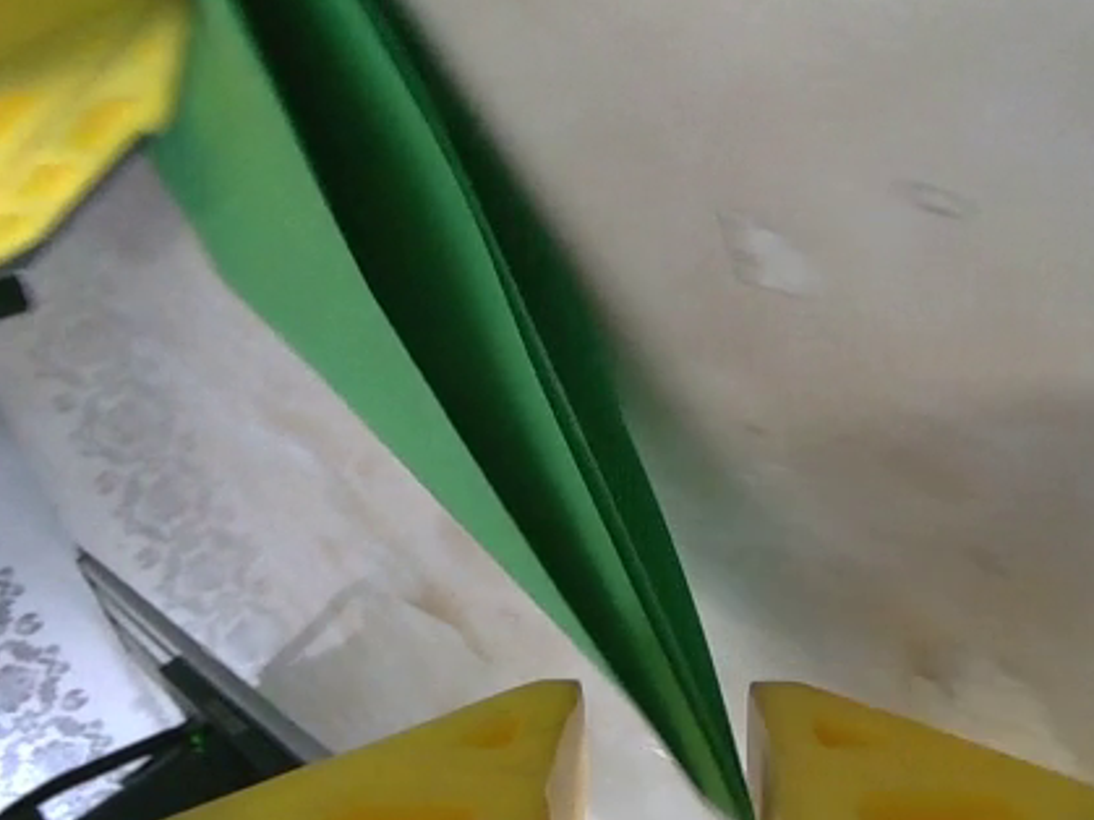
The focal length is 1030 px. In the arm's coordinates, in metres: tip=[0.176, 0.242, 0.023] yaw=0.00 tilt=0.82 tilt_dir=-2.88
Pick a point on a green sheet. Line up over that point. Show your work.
Green sheet: at (343, 189)
Spot straight below the gripper: (703, 699)
Offset right in the picture ~ -0.064 m
Offset up in the picture ~ 0.027 m
Picture right, in the arm's axes = (cos(yaw), sin(yaw)) = (cos(0.00), sin(0.00)) = (1.000, 0.000)
Picture up, in the arm's axes = (-sin(yaw), cos(yaw)) = (0.000, 1.000)
Move = offset right * picture right + offset up * picture up = -0.064 * (1.000, 0.000) + 0.027 * (0.000, 1.000) = (-0.064, 0.027) m
New position = tip + move = (0.176, 0.242) + (-0.064, 0.027) = (0.112, 0.269) m
Distance to move = sqrt((-0.064)**2 + 0.027**2) = 0.069 m
Already lined up (within 0.02 m)? 0.069 >= 0.02, so no
